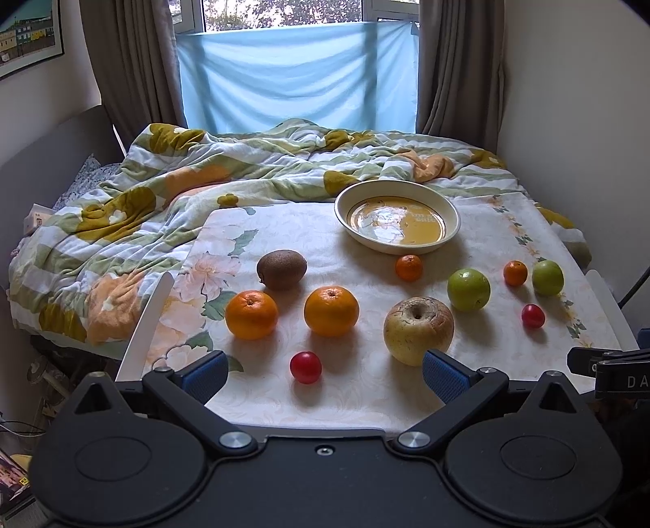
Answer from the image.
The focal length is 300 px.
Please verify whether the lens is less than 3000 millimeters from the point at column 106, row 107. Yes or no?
yes
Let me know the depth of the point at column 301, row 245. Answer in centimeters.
It's 44 centimeters away.
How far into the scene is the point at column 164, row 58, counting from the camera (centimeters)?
Close to 101 centimeters.
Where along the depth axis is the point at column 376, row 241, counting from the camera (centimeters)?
39 centimeters or so.
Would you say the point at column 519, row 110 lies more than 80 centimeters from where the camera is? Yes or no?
yes
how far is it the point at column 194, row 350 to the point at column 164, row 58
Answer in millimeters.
Approximately 1506 millimeters.
